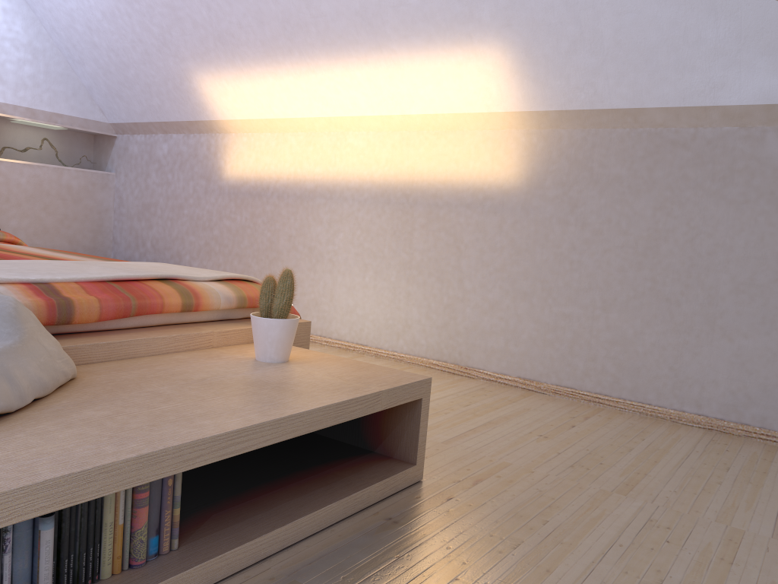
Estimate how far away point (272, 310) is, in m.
1.902
